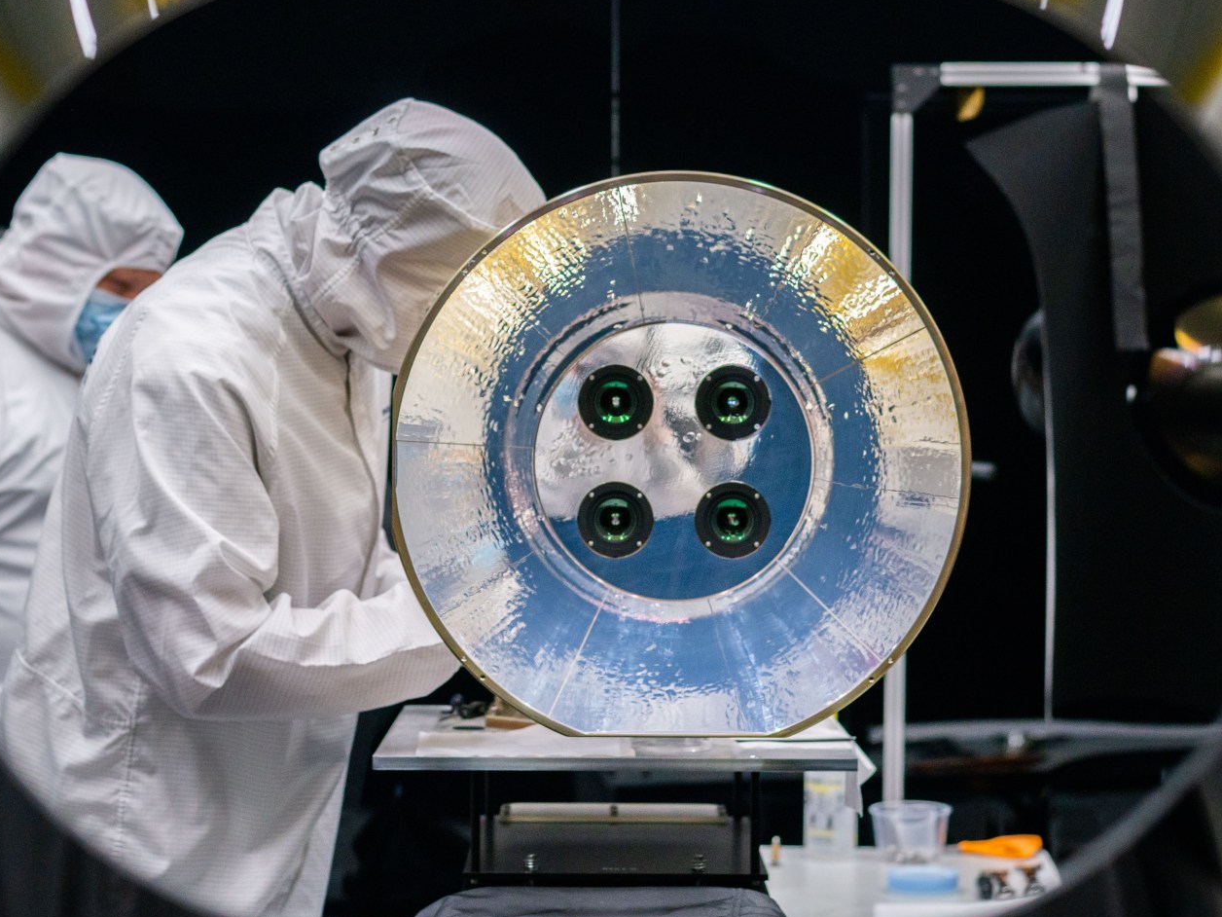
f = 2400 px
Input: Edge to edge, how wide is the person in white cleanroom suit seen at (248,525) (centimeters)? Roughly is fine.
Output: Approx. 52 centimetres.
